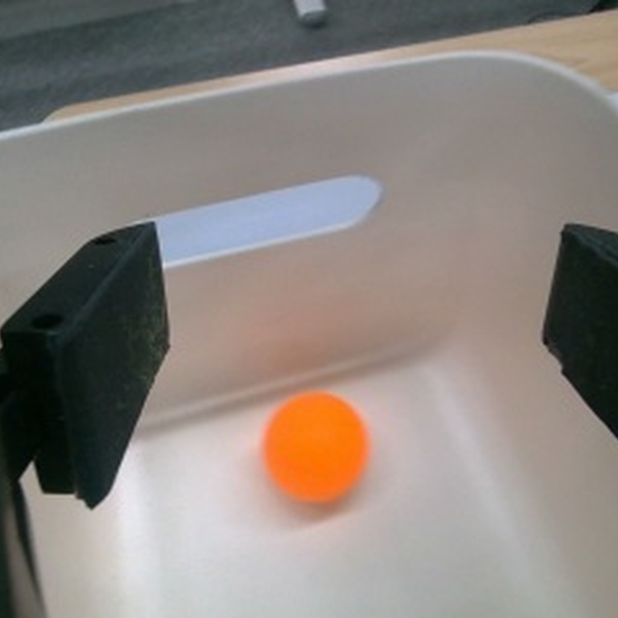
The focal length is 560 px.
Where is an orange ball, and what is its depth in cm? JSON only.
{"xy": [315, 446], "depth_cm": 21.3}
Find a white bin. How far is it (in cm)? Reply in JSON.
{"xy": [505, 518], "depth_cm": 22.2}
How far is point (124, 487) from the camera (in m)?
0.23
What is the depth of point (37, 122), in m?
1.27
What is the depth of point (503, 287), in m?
0.20
